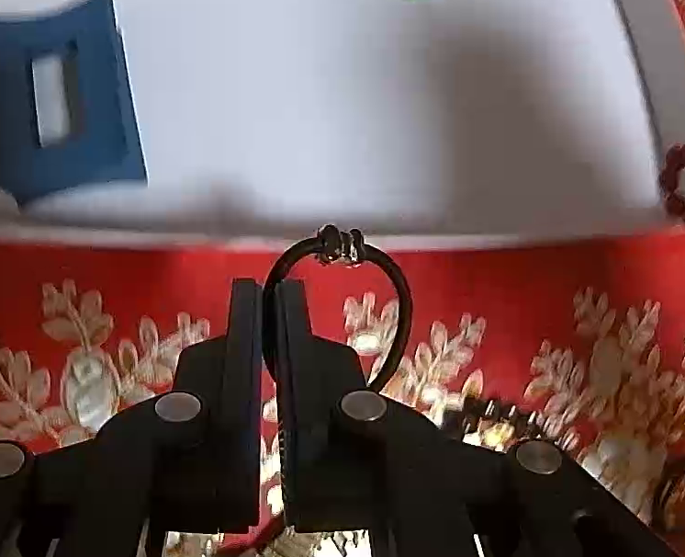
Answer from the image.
1. How far off is the white tray at <628, 5> from whoever took this picture? No need to be exact.
265 millimetres
2. Please give distance of pixel <664, 198> from the white tray at <628, 5>. No need to be exact.
111 millimetres
3. Pixel <433, 117> to pixel <465, 383>, how far? No need to be exact.
105 millimetres
4. Measure pixel <312, 35> to pixel <76, 310>, straight line. No need to be exact.
137 millimetres
5. How far away from the viewer does pixel <76, 310> sit? No need to be exact.
173 millimetres
6. For this image, determine the depth of pixel <664, 198>. No need to be exact.
256 millimetres
7. Need the closer of pixel <113, 165> and pixel <312, 35> to the camera.
pixel <113, 165>
